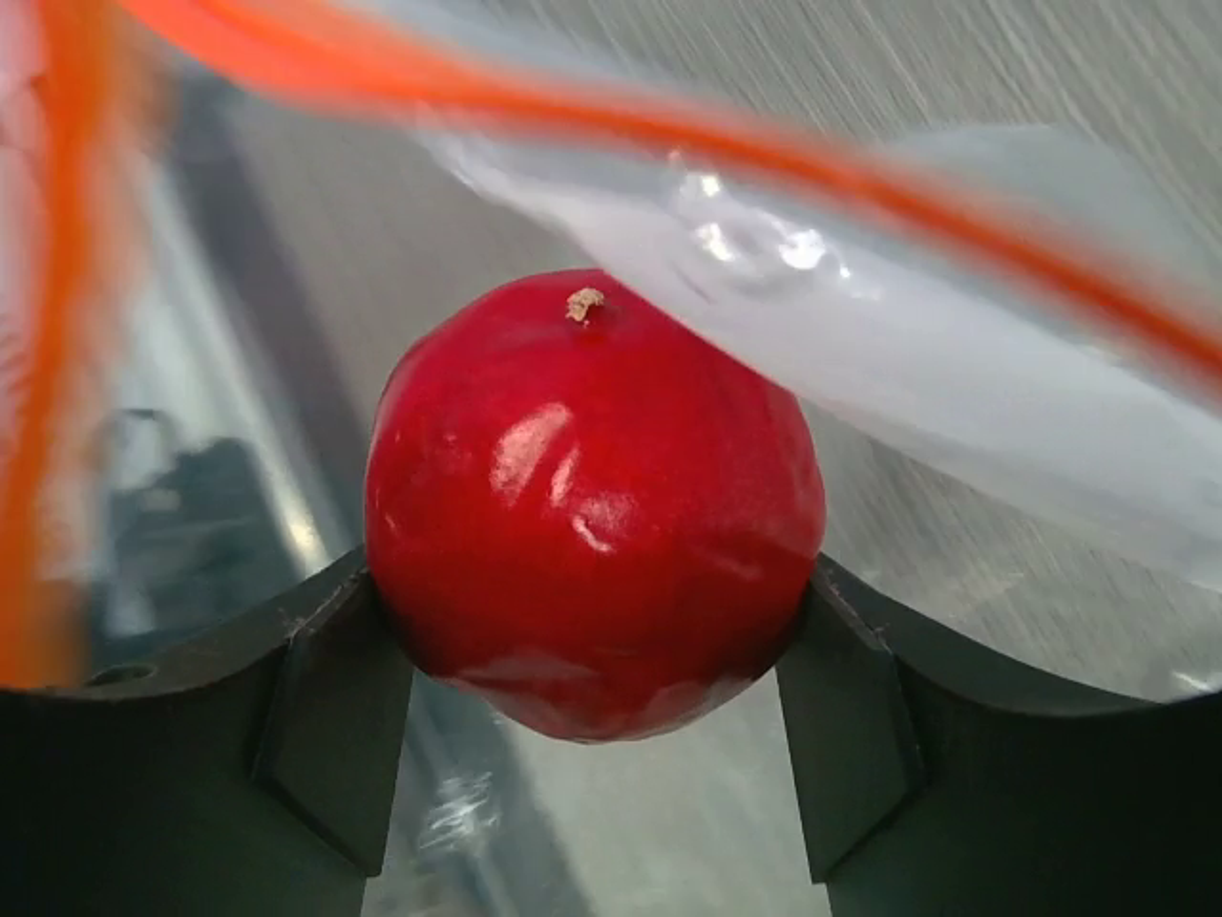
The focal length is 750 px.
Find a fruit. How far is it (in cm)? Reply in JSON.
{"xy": [596, 491], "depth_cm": 9.4}
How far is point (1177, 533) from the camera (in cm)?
21.7
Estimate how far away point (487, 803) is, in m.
0.269
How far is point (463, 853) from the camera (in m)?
0.270
